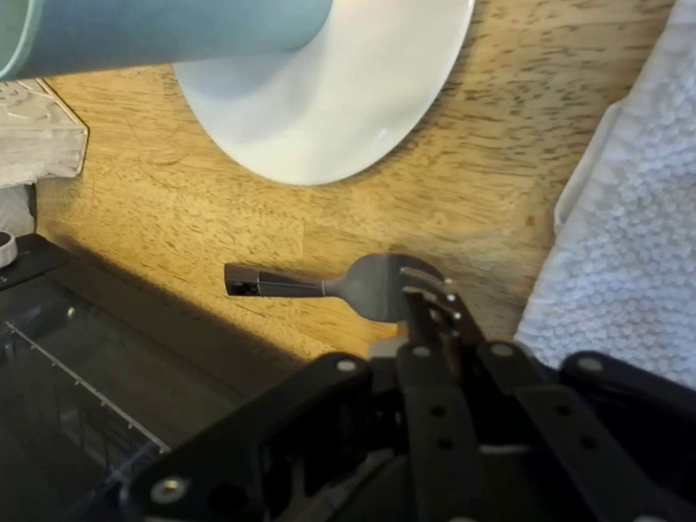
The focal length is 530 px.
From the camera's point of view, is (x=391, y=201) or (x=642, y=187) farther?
(x=391, y=201)

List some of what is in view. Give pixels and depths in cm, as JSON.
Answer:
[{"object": "metal fork", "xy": [425, 277], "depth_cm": 18.2}]

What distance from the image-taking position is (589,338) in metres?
0.203

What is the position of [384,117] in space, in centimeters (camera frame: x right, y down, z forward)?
(1.5, -6.0, 22.2)

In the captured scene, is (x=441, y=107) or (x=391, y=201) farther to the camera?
(x=391, y=201)

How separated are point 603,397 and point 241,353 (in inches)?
8.12

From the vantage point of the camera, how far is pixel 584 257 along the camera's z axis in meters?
0.195

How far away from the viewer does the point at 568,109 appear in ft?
0.625

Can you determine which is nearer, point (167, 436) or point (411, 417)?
point (411, 417)

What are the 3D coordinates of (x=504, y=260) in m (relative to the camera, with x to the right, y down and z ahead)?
(0.064, 0.000, 0.218)

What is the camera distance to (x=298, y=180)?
0.842 feet

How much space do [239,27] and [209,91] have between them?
9.2 centimetres

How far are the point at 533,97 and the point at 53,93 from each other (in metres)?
0.344

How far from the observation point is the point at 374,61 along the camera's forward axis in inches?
8.76

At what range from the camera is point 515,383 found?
112 mm

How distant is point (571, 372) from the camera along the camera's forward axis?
121 millimetres

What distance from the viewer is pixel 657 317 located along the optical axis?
0.187 metres

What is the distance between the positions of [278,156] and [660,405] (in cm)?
19.9
